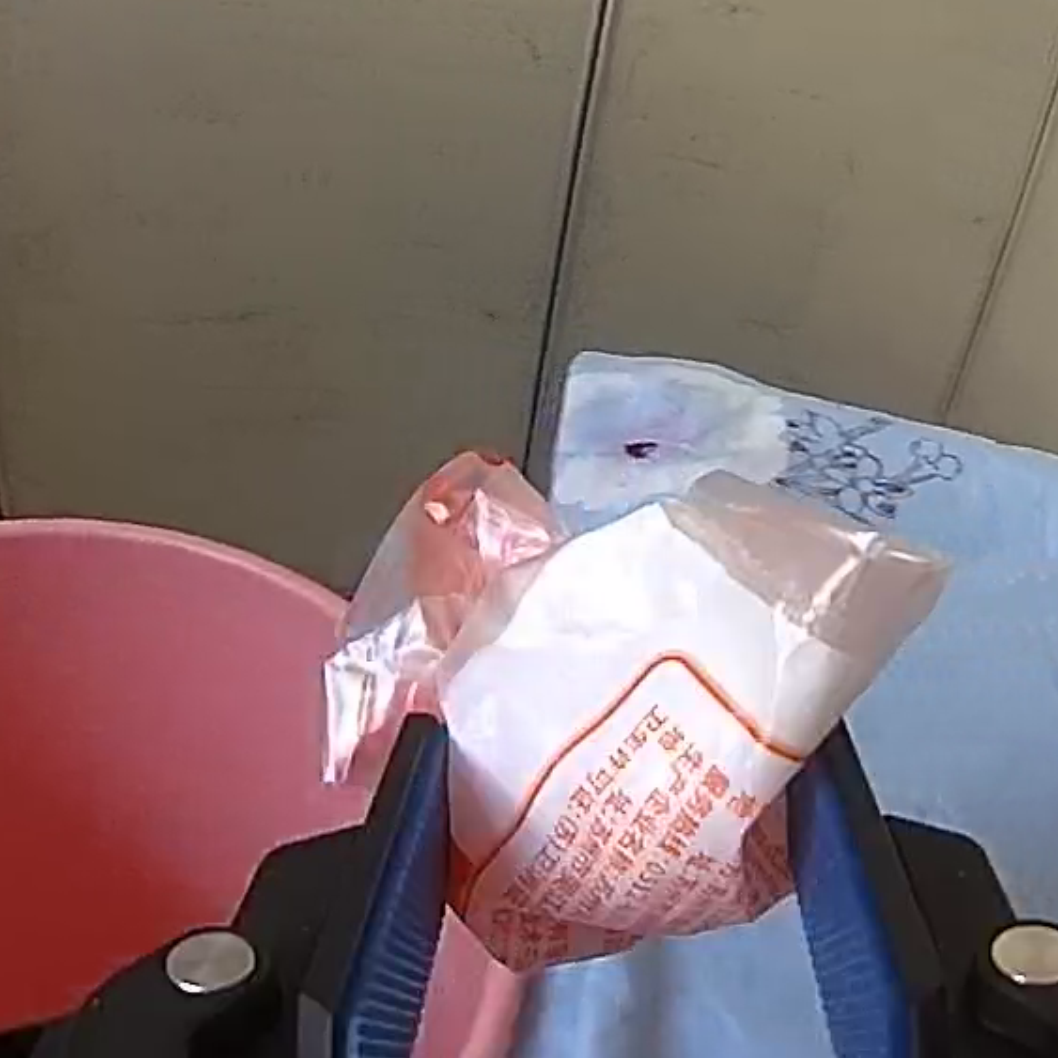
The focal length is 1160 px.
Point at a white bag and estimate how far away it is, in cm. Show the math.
Pixel: (637, 741)
Opposite edges: (464, 632), (787, 794)
Apparent span = √((787 - 464)² + (794 - 632)²) = 361 px
Physical span ≈ 3.5 cm
Depth = focal length · physical span / apparent span = 1160 · 3.5 / 361 = 11.2 cm
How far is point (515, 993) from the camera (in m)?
0.21
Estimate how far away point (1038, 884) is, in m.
0.27
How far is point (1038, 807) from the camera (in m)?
0.29
